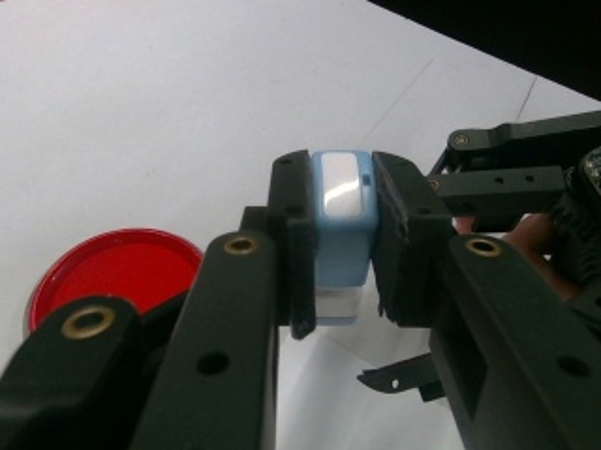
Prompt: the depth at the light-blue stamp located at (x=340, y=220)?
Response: roughly 10.1 centimeters

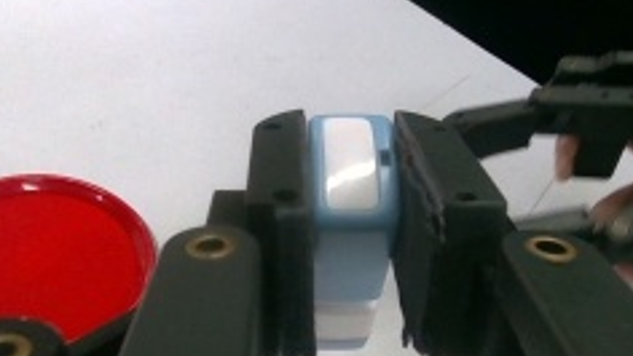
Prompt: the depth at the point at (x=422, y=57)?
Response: roughly 43.5 centimeters

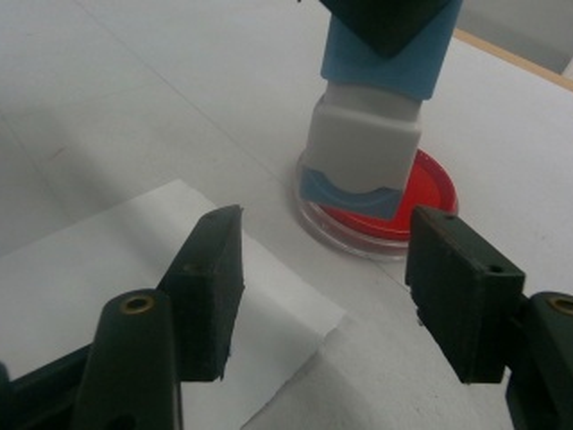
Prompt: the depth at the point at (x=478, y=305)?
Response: roughly 7.0 centimeters

